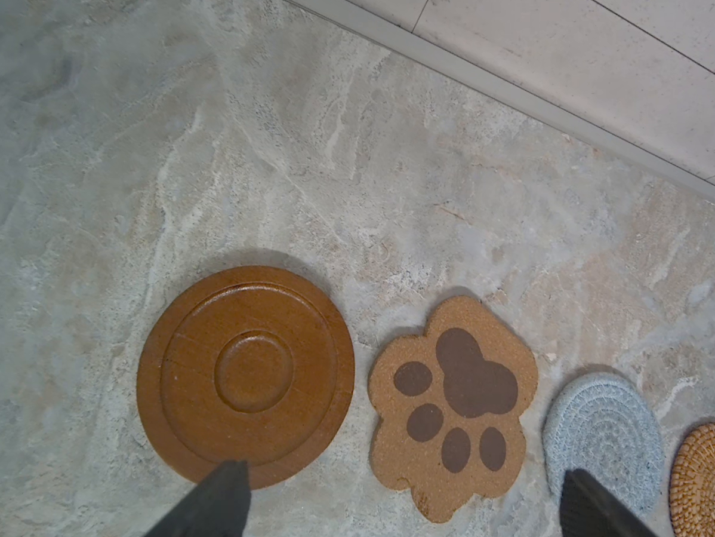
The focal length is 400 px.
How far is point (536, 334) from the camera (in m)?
0.293
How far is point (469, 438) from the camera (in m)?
0.256
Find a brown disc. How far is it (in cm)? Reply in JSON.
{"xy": [247, 353], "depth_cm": 22.0}
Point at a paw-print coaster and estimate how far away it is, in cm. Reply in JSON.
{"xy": [450, 380], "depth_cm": 25.9}
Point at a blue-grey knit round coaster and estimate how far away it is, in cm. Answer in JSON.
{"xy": [601, 430], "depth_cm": 29.2}
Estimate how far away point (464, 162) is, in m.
0.295
